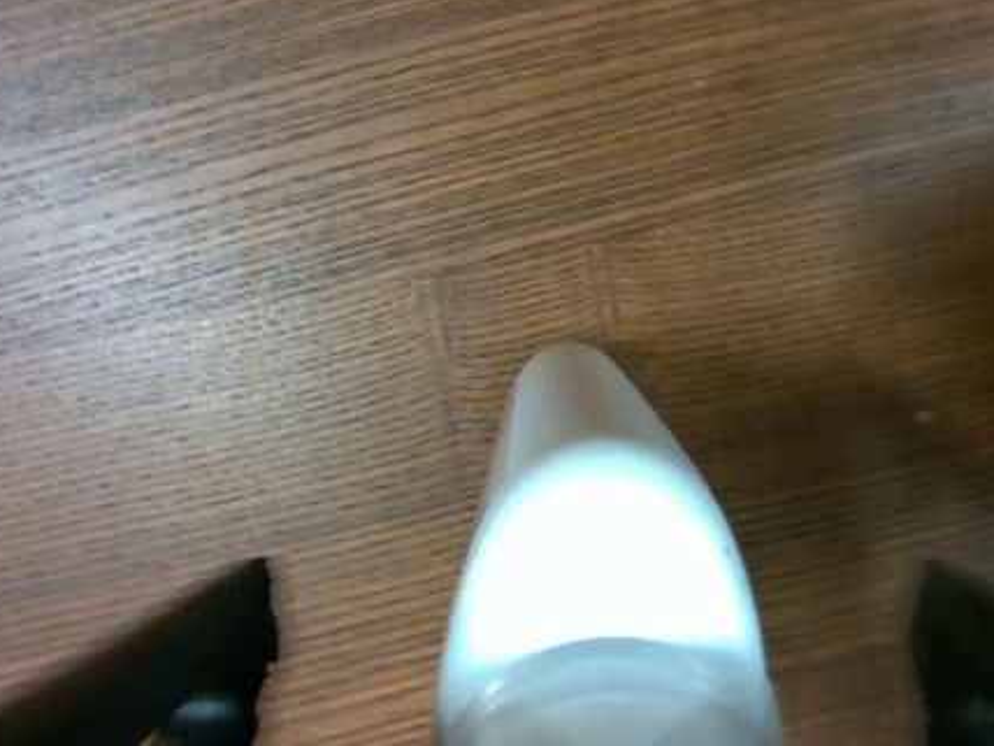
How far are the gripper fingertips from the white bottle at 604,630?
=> Close to 0.019 m.
